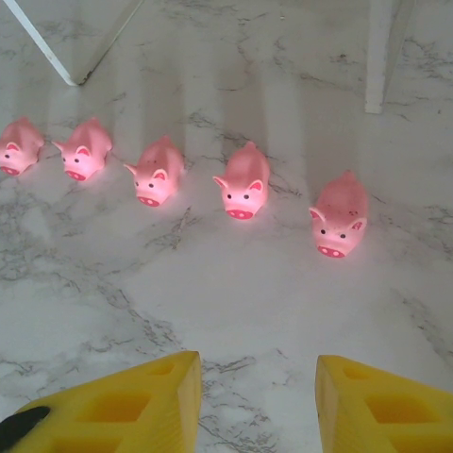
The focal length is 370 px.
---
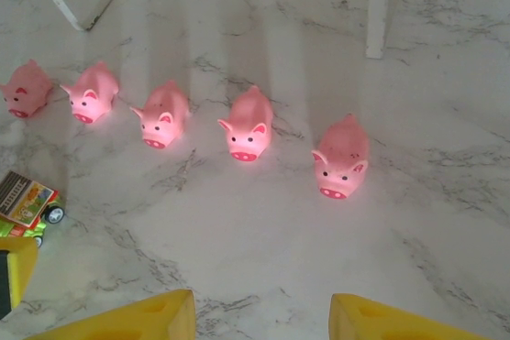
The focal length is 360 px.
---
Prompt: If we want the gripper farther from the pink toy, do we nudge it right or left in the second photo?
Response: Left

